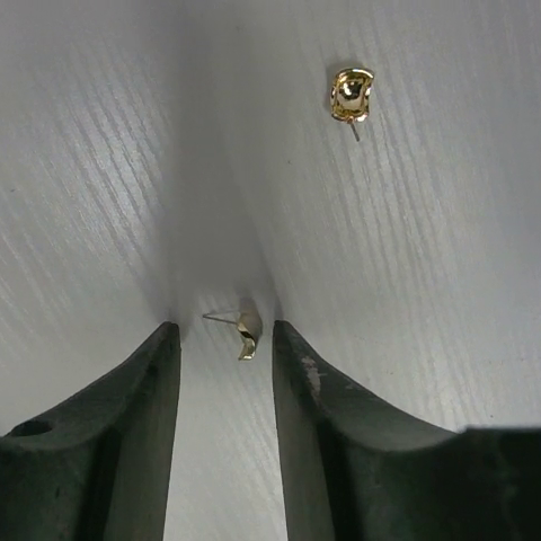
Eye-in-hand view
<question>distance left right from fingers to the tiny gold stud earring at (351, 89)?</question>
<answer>Right: 3.0 centimetres</answer>
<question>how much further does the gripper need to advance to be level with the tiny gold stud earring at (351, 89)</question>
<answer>2.5 centimetres</answer>
